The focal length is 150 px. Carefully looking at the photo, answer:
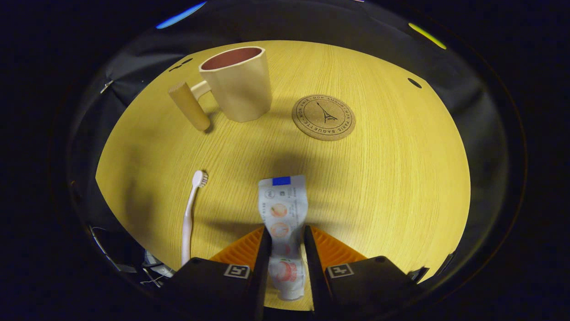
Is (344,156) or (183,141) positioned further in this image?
(183,141)

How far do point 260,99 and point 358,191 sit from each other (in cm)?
17.1

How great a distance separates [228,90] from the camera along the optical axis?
134mm

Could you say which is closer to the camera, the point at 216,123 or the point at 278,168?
the point at 278,168

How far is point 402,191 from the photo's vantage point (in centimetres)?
14.0

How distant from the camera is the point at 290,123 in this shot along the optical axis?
0.189 meters

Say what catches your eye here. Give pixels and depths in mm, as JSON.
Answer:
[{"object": "toothpaste", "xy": [283, 226], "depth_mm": 125}, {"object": "toothbrush", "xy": [186, 232], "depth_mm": 123}, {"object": "cup", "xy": [237, 84], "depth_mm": 130}, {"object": "desktop", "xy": [395, 180], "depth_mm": 147}]

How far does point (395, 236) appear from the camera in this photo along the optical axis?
0.116 meters

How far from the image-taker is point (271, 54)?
29.5cm

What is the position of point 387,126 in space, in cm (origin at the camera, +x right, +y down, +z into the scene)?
(15.9, -6.2, 18.2)

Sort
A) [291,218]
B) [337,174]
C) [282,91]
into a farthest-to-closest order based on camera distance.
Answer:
1. [282,91]
2. [337,174]
3. [291,218]

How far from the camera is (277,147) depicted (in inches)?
6.86

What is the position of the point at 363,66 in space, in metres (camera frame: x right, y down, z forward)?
(0.199, -0.276, 0.262)

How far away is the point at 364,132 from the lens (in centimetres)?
17.8

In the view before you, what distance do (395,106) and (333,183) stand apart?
220 millimetres

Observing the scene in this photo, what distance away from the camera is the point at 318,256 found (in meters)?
0.081

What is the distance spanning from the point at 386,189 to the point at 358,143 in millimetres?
74

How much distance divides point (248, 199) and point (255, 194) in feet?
0.034
